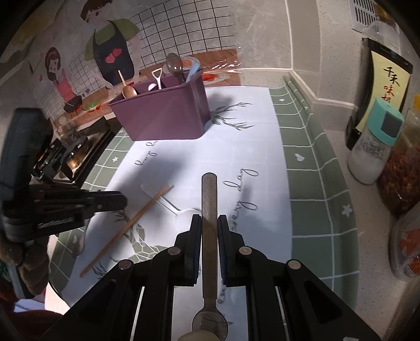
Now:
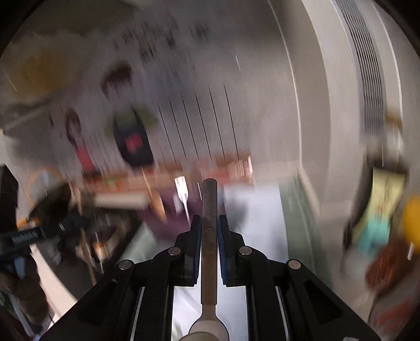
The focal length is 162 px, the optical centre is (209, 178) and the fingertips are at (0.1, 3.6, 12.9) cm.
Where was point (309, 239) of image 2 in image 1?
[310, 141]
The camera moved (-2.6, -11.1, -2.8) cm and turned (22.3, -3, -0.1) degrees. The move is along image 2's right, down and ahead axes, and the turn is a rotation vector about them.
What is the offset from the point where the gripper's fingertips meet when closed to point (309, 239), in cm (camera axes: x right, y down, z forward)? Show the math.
Match in image 1: (310, 141)
Lens distortion: too large to triangulate
Estimated depth ≈ 27.0 cm
Right of the camera ≈ 20.7 cm
Down from the camera ≈ 12.7 cm
From the fingertips = (right, down, depth) - fingertips = (20.7, 12.7, 27.0) - (0.1, 3.6, 12.9) = (20.6, 9.1, 14.1) cm
If I closed now, would that point be between the fingertips? no
